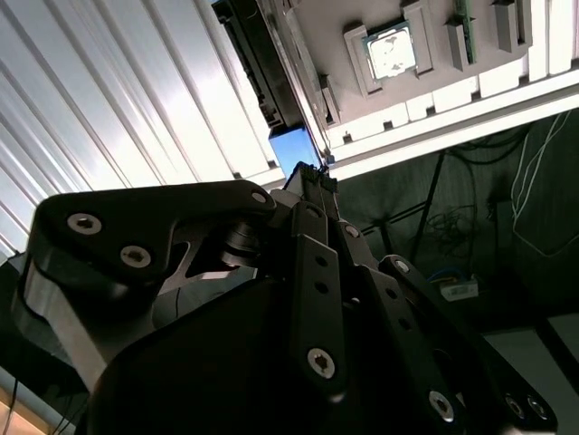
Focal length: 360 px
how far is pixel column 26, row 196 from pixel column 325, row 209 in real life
about 42 centimeters
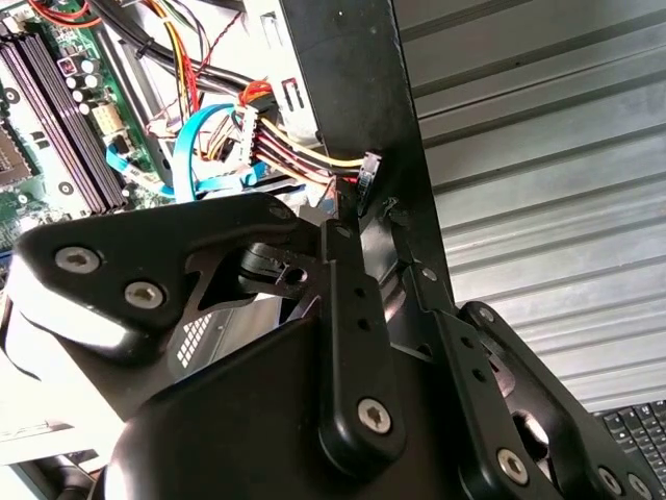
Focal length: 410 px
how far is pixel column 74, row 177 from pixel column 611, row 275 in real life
about 47 centimeters
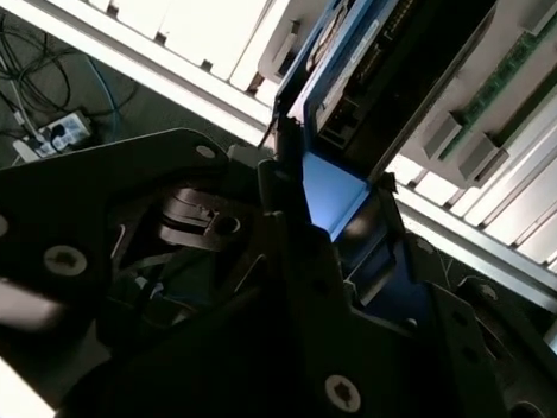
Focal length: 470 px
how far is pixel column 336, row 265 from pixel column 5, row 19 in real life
about 137 centimeters
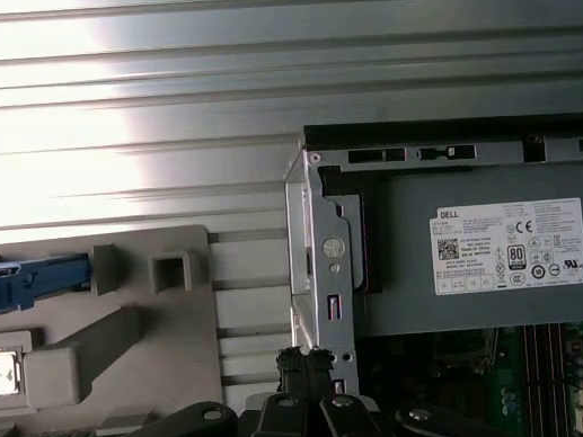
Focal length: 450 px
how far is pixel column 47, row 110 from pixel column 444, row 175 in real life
about 32 centimeters
